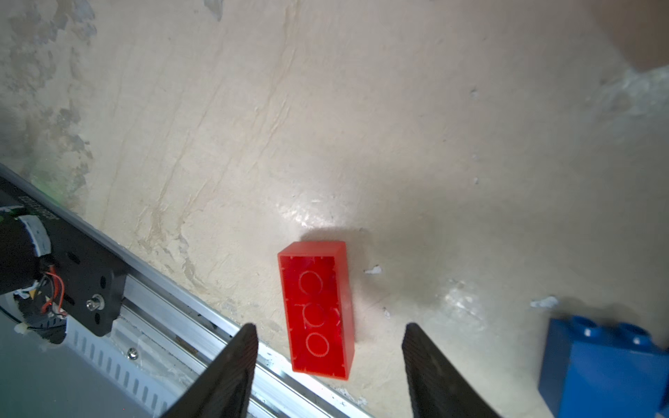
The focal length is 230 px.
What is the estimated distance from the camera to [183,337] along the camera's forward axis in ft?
0.606

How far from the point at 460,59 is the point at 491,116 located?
0.028 meters

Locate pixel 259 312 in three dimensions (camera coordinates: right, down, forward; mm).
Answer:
(-49, 66, 160)

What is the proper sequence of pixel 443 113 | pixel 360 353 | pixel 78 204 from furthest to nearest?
pixel 78 204 > pixel 360 353 > pixel 443 113

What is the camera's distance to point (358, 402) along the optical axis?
149 millimetres

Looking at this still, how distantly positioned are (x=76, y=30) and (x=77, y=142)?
7.4 cm

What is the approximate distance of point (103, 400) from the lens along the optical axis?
22.2cm

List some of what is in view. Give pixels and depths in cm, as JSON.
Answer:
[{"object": "rail", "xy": [172, 307], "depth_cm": 18.4}, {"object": "upturned red brick", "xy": [316, 290], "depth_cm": 12.0}]

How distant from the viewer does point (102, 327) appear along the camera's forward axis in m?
0.197

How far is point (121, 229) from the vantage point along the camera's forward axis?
0.185 metres

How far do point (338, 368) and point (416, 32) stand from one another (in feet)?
0.524

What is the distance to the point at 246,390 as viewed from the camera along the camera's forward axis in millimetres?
85

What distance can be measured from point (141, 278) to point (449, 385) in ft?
0.738

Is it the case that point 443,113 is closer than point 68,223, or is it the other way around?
point 443,113

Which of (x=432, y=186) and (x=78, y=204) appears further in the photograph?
(x=78, y=204)

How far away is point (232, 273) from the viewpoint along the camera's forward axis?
6.33 inches

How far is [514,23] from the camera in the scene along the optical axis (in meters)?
0.099

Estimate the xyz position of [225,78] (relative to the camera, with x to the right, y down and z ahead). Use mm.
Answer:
(-63, -72, 140)
